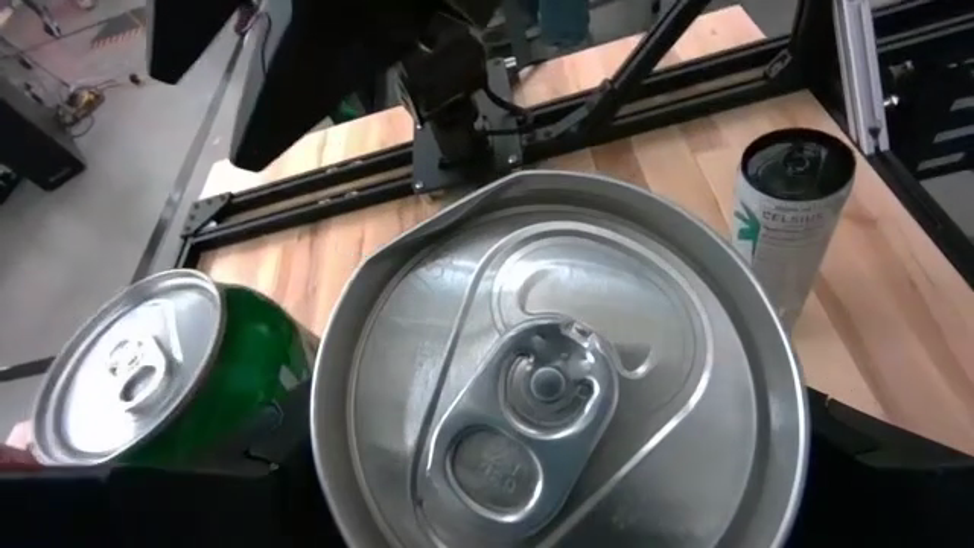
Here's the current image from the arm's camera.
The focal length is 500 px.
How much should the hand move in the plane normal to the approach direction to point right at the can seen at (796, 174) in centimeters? right 15.4 cm, then up 1.8 cm
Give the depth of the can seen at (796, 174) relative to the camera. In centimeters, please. about 26.4 cm
